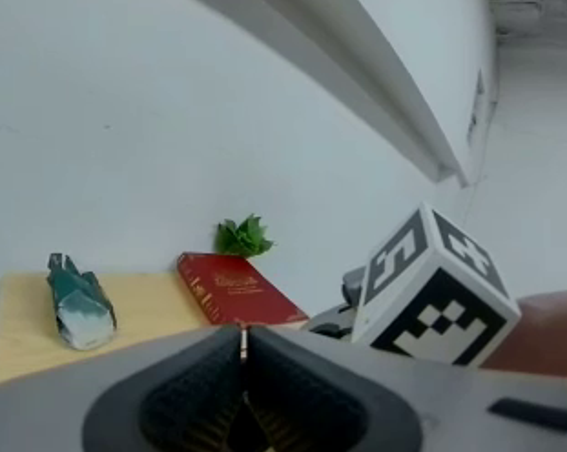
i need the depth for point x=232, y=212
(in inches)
About 28 in.
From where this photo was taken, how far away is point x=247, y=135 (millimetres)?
That's 648 mm.
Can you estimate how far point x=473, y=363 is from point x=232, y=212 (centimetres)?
Around 63 cm.
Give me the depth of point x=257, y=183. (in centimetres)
The camera is 73 cm from point x=257, y=183.
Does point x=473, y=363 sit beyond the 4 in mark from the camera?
yes
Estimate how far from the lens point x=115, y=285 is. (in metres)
It's roughly 0.49 m from the lens.
